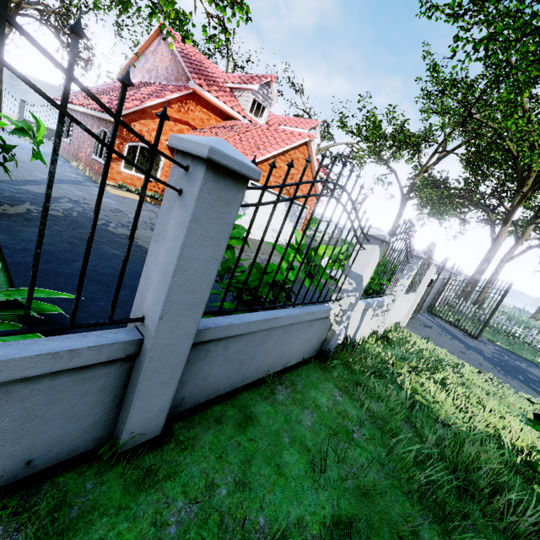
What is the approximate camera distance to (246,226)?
13.1 m

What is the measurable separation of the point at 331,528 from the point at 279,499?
43cm

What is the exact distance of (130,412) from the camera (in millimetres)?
1914

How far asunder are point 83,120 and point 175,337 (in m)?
19.4

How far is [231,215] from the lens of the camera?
1.79 m

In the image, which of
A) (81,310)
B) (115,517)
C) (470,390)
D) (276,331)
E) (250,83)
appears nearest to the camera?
(115,517)

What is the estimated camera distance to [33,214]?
657cm

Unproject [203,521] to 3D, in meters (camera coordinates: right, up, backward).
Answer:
(-0.44, -1.69, -1.81)

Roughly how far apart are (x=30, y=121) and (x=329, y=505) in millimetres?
31296

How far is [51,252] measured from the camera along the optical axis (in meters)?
5.13

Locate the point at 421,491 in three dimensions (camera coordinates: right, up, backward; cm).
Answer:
(152, -223, -272)

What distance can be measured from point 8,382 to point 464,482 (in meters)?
4.30

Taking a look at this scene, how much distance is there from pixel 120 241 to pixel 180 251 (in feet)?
21.1

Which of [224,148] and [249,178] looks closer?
[224,148]

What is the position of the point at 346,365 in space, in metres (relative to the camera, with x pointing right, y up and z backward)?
(1.35, -1.69, -4.77)

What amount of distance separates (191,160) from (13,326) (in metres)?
2.40

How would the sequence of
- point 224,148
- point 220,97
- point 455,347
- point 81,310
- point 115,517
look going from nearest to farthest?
point 224,148, point 115,517, point 81,310, point 455,347, point 220,97

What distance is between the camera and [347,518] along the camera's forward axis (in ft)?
7.19

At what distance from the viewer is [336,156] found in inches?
103

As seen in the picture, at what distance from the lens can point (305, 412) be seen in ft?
10.5

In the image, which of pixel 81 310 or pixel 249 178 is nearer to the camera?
pixel 249 178

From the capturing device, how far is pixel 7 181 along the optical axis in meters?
8.27
